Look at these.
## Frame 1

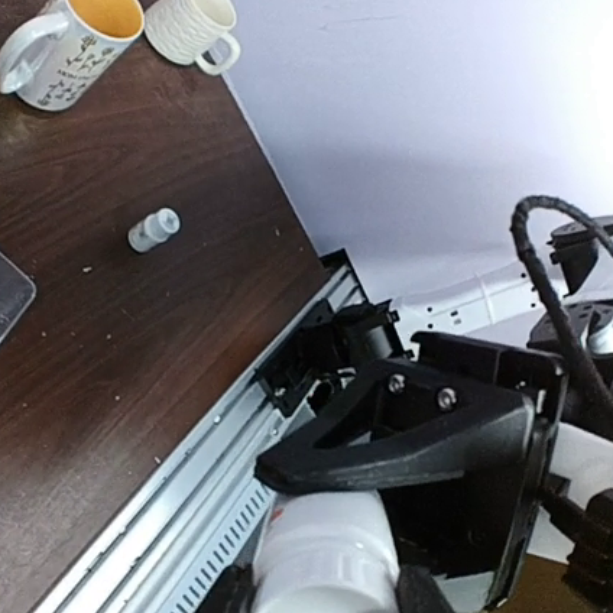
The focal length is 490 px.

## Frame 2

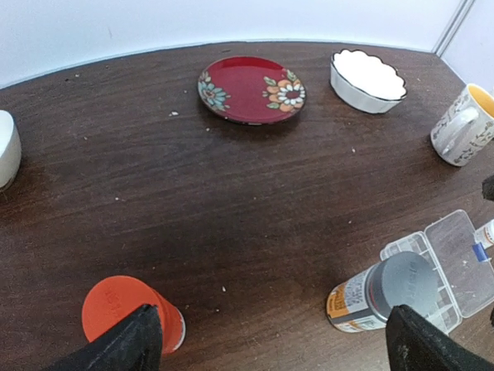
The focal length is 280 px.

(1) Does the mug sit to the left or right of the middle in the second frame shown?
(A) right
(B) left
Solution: A
